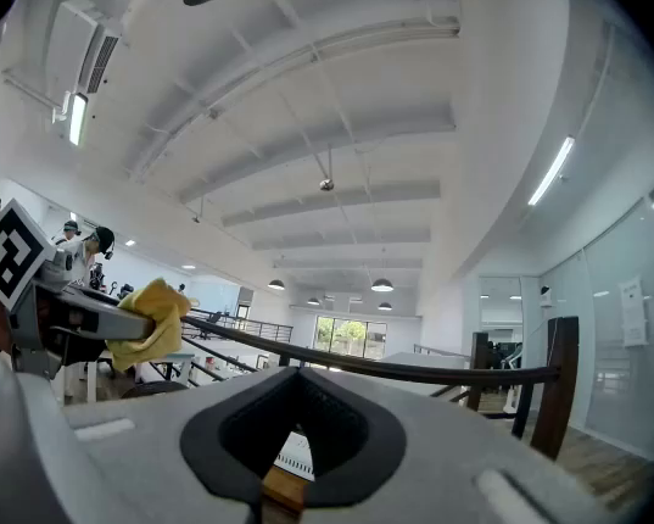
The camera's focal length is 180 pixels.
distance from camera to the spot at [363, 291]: 22.2 ft.
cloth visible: Yes.
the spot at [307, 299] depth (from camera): 22.2 ft.
